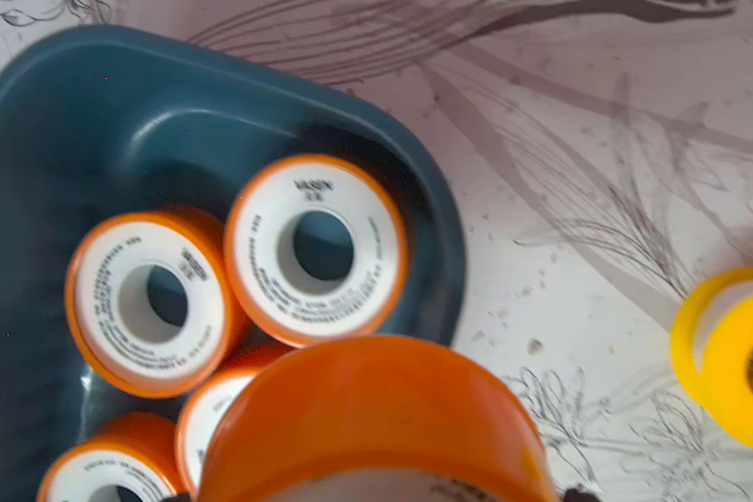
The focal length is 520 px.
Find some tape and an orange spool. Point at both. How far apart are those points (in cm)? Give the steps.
Tape: pixel (304, 308), depth ≈ 17.5 cm
Orange spool: pixel (154, 356), depth ≈ 18.3 cm
Difference across the image ≈ 5.6 cm
Depth difference = 18.3 - 17.5 = 0.8 cm
Distance = √(difference across the image² + depth difference²) = √(5.6² + 0.8²) = 5.7 cm
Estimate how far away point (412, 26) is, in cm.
20.8
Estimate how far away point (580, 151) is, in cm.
20.5
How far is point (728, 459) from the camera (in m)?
0.21
